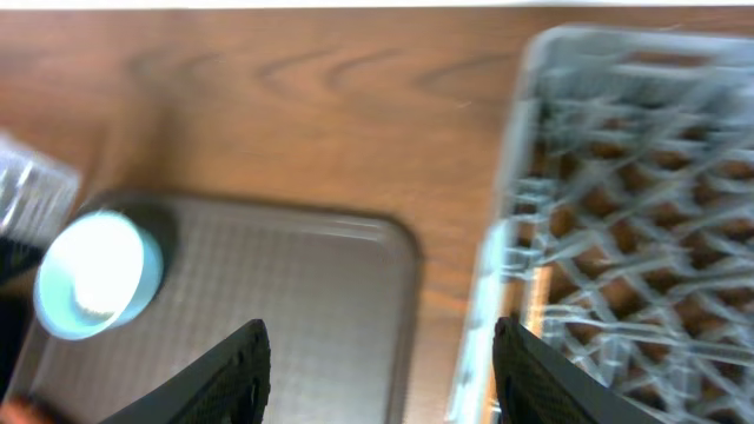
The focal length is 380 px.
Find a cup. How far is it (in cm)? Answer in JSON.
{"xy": [100, 270], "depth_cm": 42.1}
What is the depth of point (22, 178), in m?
0.400
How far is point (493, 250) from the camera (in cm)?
28.6
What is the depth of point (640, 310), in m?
0.316
